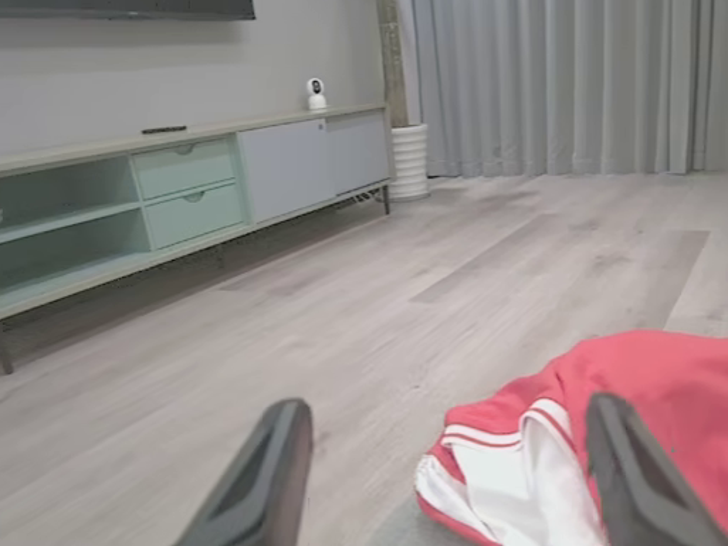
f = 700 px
real distance pixel (x=186, y=220) to pixel (x=94, y=508) ... 1.3 metres
distance between pixel (x=3, y=250) and pixel (x=469, y=226) ... 1.7 metres
deeper object, pixel (x=77, y=309) vs pixel (x=469, y=226) ... pixel (x=469, y=226)
camera-to-pixel (x=3, y=250) distance ... 2.1 metres
pixel (x=77, y=309) ↔ pixel (x=39, y=457) distance ... 1.1 metres
pixel (x=33, y=65) depth from viewpoint ... 2.3 metres
